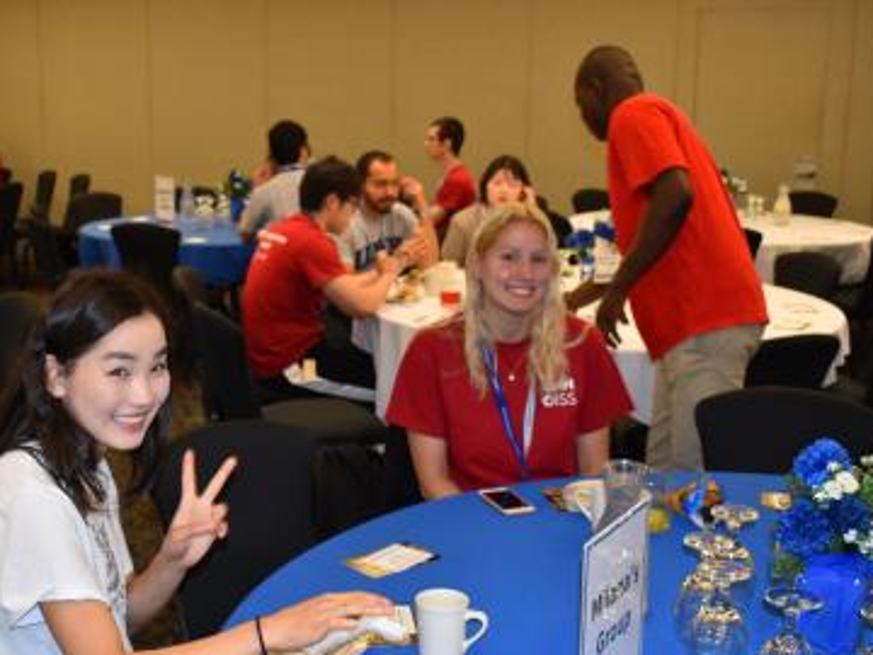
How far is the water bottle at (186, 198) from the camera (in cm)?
896.1
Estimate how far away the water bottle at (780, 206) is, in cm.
855.5
